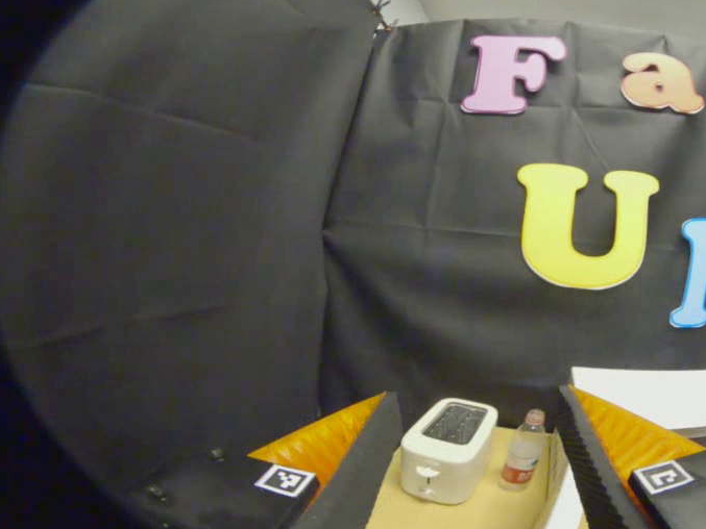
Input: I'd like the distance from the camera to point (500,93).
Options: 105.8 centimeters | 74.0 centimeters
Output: 74.0 centimeters
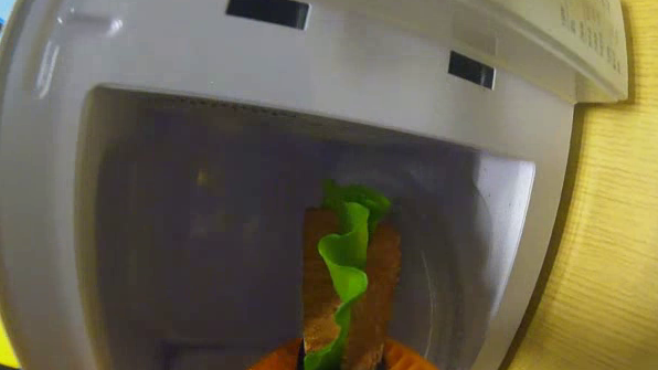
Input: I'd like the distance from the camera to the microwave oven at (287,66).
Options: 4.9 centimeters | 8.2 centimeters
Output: 8.2 centimeters
